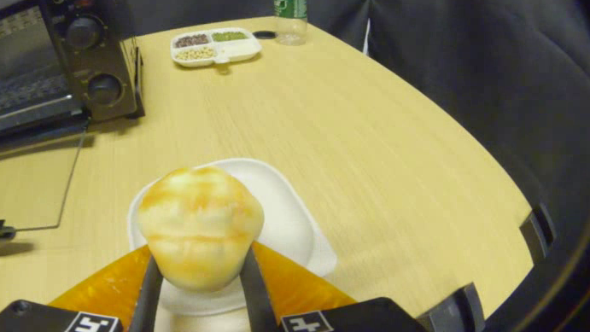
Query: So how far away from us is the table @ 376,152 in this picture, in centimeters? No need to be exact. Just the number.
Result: 29
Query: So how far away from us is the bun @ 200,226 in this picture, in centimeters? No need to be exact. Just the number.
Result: 12
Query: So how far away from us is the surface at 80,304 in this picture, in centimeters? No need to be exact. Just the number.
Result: 6
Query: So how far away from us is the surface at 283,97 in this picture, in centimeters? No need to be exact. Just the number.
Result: 34
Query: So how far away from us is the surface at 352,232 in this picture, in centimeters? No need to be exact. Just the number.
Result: 22
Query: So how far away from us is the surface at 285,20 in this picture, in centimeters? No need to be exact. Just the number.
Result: 43
